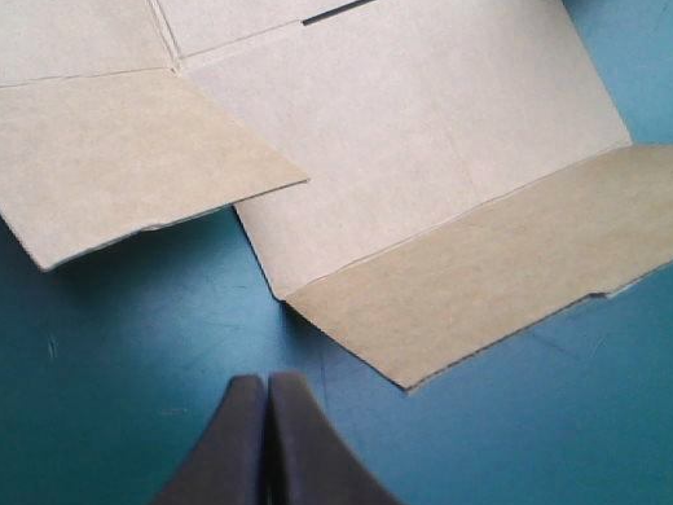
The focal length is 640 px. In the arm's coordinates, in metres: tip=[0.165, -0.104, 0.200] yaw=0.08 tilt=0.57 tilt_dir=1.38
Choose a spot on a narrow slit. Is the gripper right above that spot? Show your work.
Narrow slit: pixel (324, 16)
Spot straight below the gripper: (208, 397)
Offset right in the picture ≈ 0.053 m
Offset up in the picture ≈ 0.163 m
Picture right, in the arm's axes = (cos(yaw), sin(yaw)) = (cos(0.08), sin(0.08)) = (0.997, 0.080)
Picture up, in the arm's axes = (-sin(yaw), cos(yaw)) = (-0.080, 0.997)
Move = offset right × picture right + offset up × picture up = 0.053 × (0.997, 0.080) + 0.163 × (-0.080, 0.997) = (0.040, 0.167) m
Goal = tip + move = (0.165, -0.104) + (0.040, 0.167) = (0.205, 0.063) m
Length of the move = √(0.040² + 0.167²) = 0.172 m
Lined up (within 0.02 m)? 0.172 ≥ 0.02, so no
